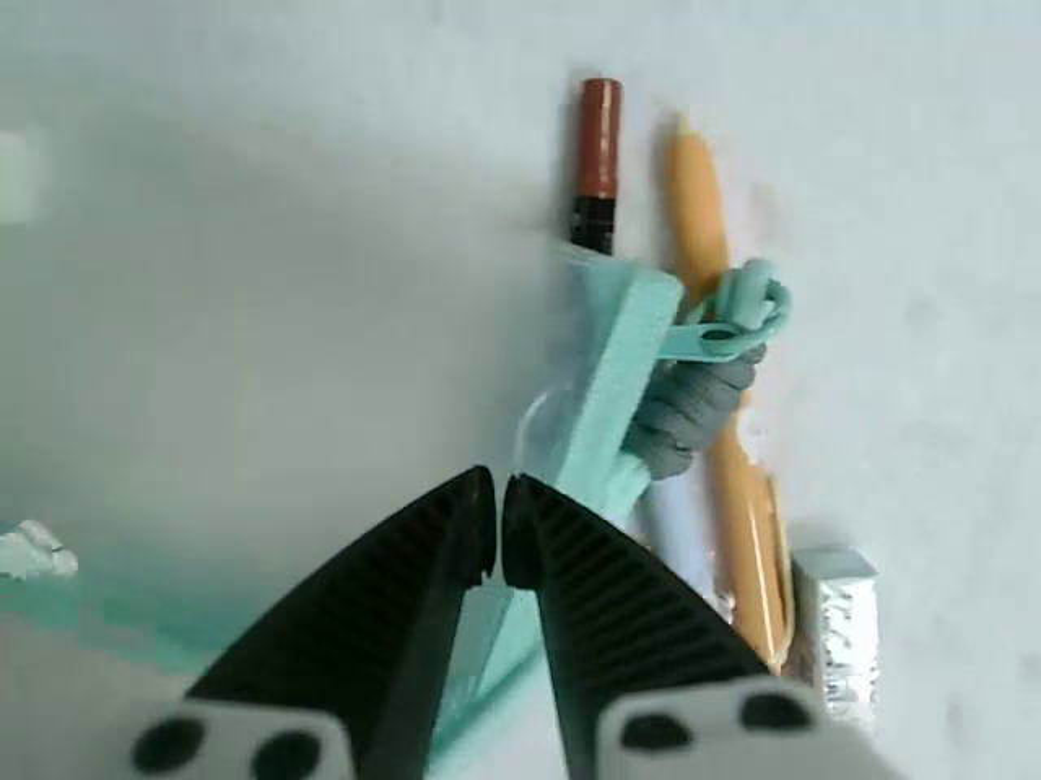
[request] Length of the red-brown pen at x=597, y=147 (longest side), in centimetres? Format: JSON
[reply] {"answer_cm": 3.8}
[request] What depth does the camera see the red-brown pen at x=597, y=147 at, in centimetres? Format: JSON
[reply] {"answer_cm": 16.6}
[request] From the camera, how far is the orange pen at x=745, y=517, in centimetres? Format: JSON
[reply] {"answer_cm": 17.9}
